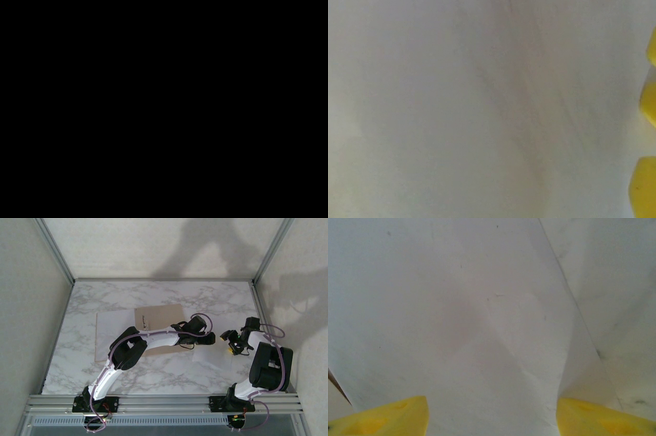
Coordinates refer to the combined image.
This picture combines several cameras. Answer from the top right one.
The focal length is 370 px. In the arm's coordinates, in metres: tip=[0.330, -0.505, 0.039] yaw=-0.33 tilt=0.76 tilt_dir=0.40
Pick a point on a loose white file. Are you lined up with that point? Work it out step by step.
Loose white file: at (463, 21)
Where the gripper would land if lowered straight down: (411, 151)
Offset right in the image ≈ 0.019 m
Offset up in the image ≈ 0.040 m
Image right, in the arm's axes = (cos(yaw), sin(yaw)) = (cos(-0.33), sin(-0.33)) = (0.946, -0.324)
Image up, in the arm's axes = (-sin(yaw), cos(yaw)) = (0.324, 0.946)
Move = offset right × image right + offset up × image up = 0.019 × (0.946, -0.324) + 0.040 × (0.324, 0.946) = (0.031, 0.032) m
Goal = tip + move = (0.330, -0.505) + (0.031, 0.032) = (0.361, -0.473) m
Length of the move = √(0.031² + 0.032²) = 0.045 m
Lined up (within 0.02 m)? 0.045 ≥ 0.02, so no
